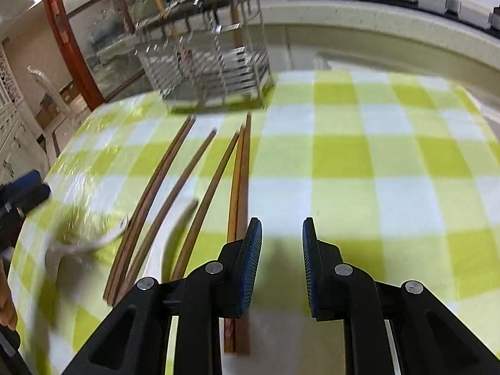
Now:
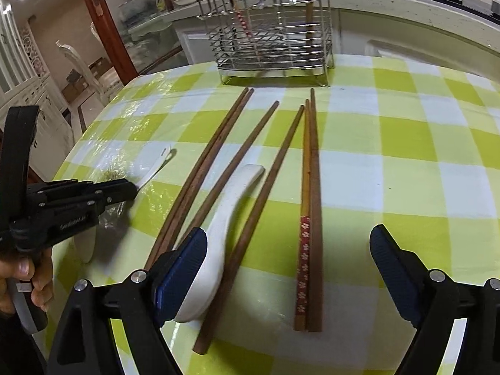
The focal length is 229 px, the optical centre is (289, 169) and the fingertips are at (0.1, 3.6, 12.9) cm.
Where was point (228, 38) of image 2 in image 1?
[168, 70]
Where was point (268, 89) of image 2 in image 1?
[209, 116]
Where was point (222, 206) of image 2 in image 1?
[158, 239]
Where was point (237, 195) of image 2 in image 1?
[170, 229]
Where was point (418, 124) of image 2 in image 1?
[356, 139]
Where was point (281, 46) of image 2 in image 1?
[217, 73]
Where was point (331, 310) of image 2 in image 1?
[259, 334]
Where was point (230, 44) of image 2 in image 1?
[170, 76]
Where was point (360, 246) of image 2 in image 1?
[285, 274]
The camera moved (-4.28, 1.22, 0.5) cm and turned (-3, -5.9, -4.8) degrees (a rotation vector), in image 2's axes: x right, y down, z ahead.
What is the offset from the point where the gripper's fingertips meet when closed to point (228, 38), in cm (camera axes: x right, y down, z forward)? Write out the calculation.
Same point in image 1: (168, 70)
Lens distortion: too large to triangulate
Depth ≈ 25.6 cm
Right of the camera ≈ -8.0 cm
Down from the camera ≈ -17.1 cm
Offset = (right, down, depth) - fingertips = (-8.0, -17.1, 25.6) - (0.1, 3.6, 12.9) = (-8.1, -20.7, 12.7) cm
Between the fingers? no
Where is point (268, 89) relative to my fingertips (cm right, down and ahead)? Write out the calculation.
Same point in image 1: (209, 116)
Lens distortion: too large to triangulate
Depth ≈ 28.6 cm
Right of the camera ≈ -2.7 cm
Down from the camera ≈ -10.5 cm
Offset = (right, down, depth) - fingertips = (-2.7, -10.5, 28.6) - (0.1, 3.6, 12.9) = (-2.8, -14.1, 15.7) cm
Between the fingers? no
